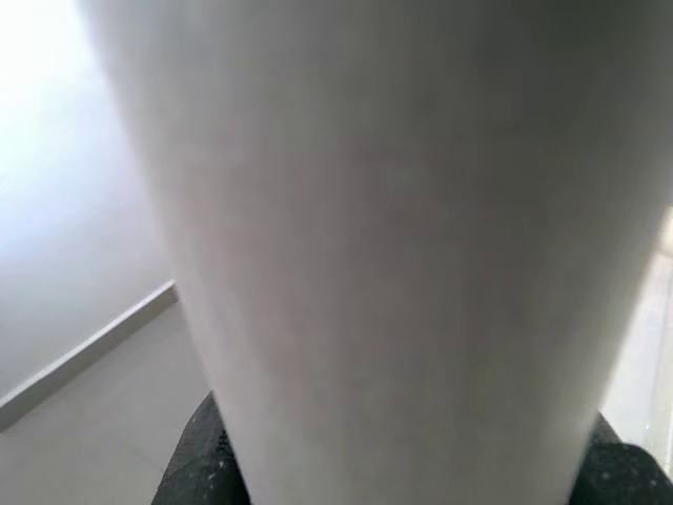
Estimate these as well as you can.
Q: What's the camera's distance to the leg at <379, 241> (cm)? No need to be exact.
A: 5 centimetres
Q: how far pixel <585, 407> from the leg at <379, 241>
Give it in cm. No need to be exact.
A: 4 centimetres
Q: How far is pixel <226, 441> from where the picture was taken (cm)? No need to be exact.
A: 7 centimetres
Q: Tell me the distance between pixel <226, 441> and pixel <385, 76>. Give it in cm. No need to be exact.
A: 6 centimetres
Q: What depth would a depth sensor at the camera report for pixel <585, 407> (cm)? No need to be exact.
A: 6 centimetres
Q: So how far away from us is pixel <441, 322> in this picture (cm)? No need to be exact.
A: 5 centimetres
